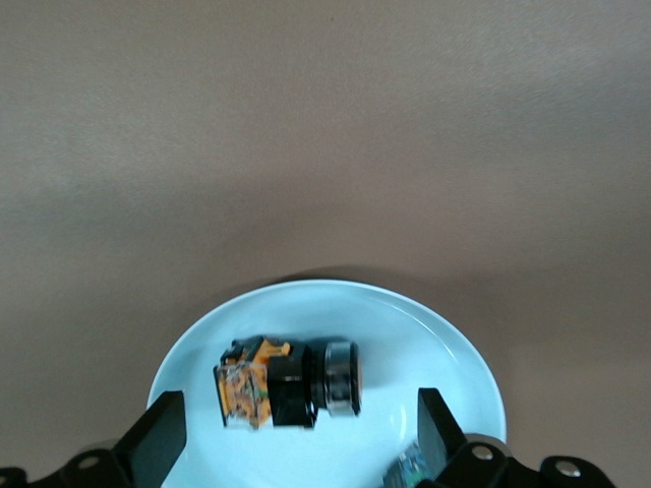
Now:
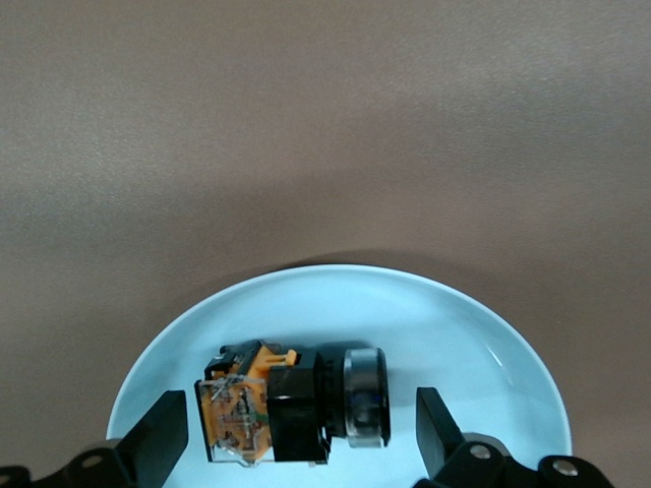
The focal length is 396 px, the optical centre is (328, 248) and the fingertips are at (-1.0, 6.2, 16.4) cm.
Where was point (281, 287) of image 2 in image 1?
[280, 295]
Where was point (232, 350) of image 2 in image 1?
[241, 343]
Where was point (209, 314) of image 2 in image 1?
[223, 316]
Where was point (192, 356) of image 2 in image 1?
[211, 347]
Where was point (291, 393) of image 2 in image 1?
[285, 376]
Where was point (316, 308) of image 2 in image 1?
[307, 311]
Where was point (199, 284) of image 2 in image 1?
[215, 291]
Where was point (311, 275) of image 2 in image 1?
[303, 286]
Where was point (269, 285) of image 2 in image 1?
[270, 294]
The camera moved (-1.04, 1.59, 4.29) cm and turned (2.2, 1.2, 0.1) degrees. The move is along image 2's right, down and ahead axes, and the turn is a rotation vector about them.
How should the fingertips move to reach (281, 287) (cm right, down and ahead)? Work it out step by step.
Same point in image 1: (280, 295)
Lens distortion: small
Without the rotation = (280, 295) rotated by (-2.2, -1.2, -0.1) degrees = (271, 311)
Disparity in y = 311 − 287 = 24 px
Pixels from centre = 311 − 248 = 63 px
Depth = (focal length × move down − pixels from centre × move ahead) ÷ disparity = (396 × 1.59 − 63 × 4.29) ÷ 24 = (629.64 − 270.27) ÷ 24 = 359.37 ÷ 24 = 15.0 cm
Right of the camera = (x − centre x) × depth ÷ focal length = (281 − 328) × 15.0 ÷ 396 = -1.8 cm
Down from the camera = (y − centre y) × depth ÷ focal length = (287 − 248) × 15.0 ÷ 396 = 1.5 cm
Offset = (right, down, depth) − fingertips = (-1.8, 1.5, 15.0) − (-1.0, 6.2, 16.4) = (-0.8, -4.7, -1.4) cm
Would the fingertips close on that exact spot? no
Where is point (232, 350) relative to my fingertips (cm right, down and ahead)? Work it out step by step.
Same point in image 1: (241, 343)
Lens distortion: small
Without the rotation = (241, 343) rotated by (-2.2, -1.2, -0.1) degrees = (232, 360)
Disparity in y = 360 − 350 = 10 px
Pixels from centre = 360 − 248 = 112 px
Depth = (focal length × move down − pixels from centre × move ahead) ÷ disparity = (396 × 1.59 − 112 × 4.29) ÷ 10 = (629.64 − 480.48) ÷ 10 = 149.16 ÷ 10 = 14.9 cm
Right of the camera = (x − centre x) × depth ÷ focal length = (232 − 328) × 14.9 ÷ 396 = -3.6 cm
Down from the camera = (y − centre y) × depth ÷ focal length = (350 − 248) × 14.9 ÷ 396 = 3.8 cm
Offset = (right, down, depth) − fingertips = (-3.6, 3.8, 14.9) − (-1.0, 6.2, 16.4) = (-2.6, -2.4, -1.5) cm
Would the fingertips close on that exact spot? no
